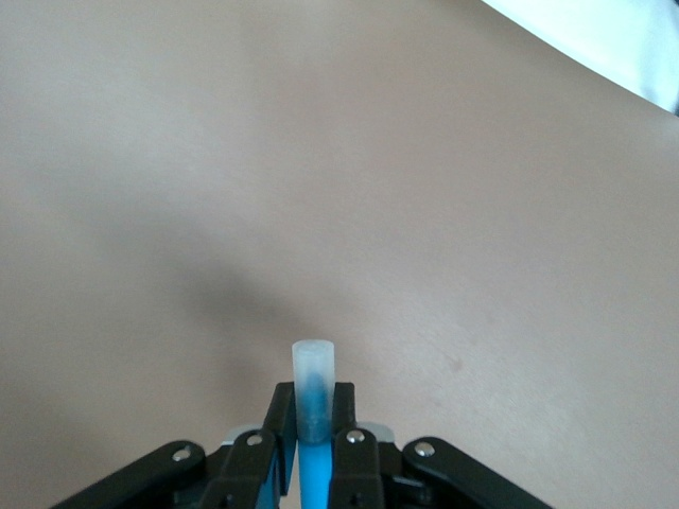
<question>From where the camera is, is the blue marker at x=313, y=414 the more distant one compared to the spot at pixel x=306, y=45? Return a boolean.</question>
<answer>False</answer>
